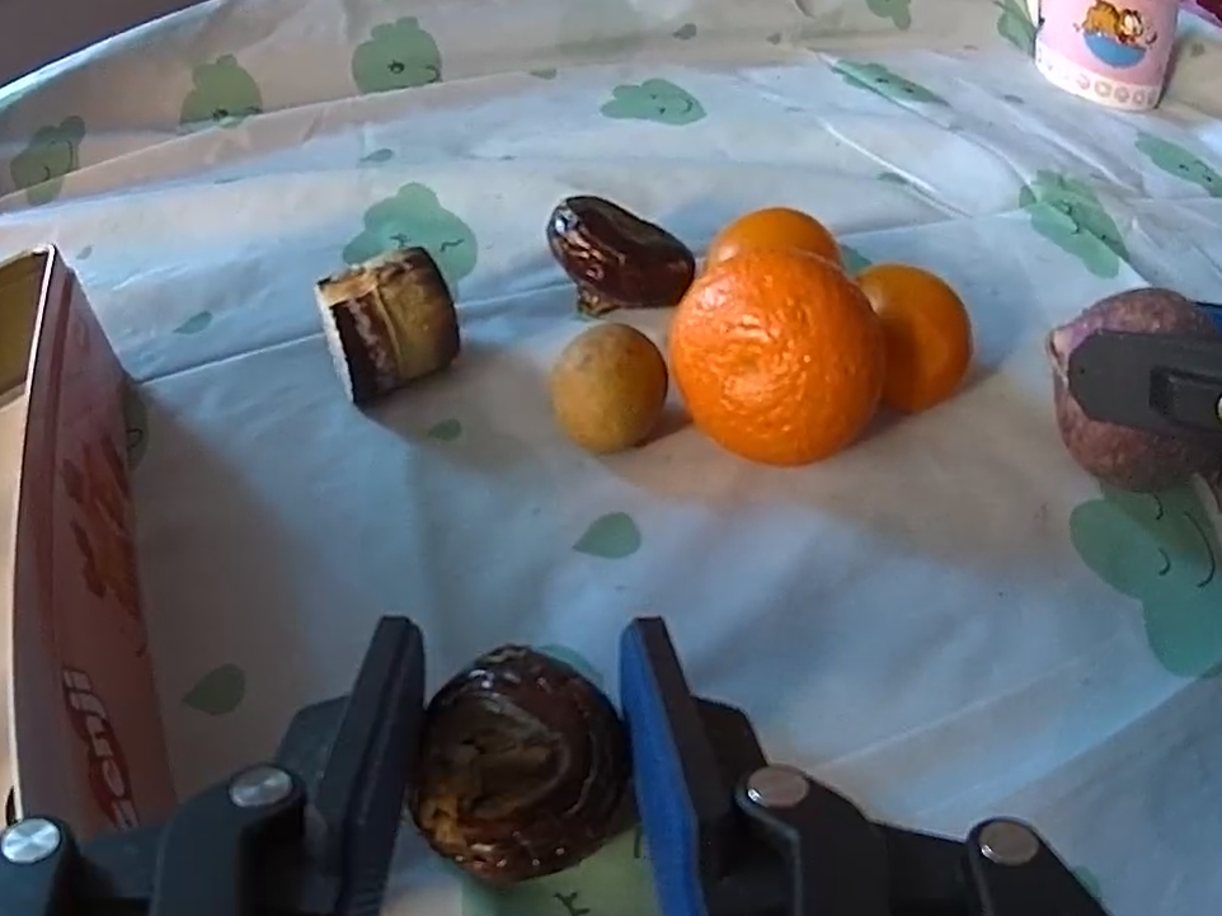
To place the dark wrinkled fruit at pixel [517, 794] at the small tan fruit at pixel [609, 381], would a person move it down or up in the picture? Up.
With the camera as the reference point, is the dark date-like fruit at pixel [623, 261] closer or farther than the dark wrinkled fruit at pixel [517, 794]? Farther.
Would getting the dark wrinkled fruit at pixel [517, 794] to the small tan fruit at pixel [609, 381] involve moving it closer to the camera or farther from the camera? Farther.
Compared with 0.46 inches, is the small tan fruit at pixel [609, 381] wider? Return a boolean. True
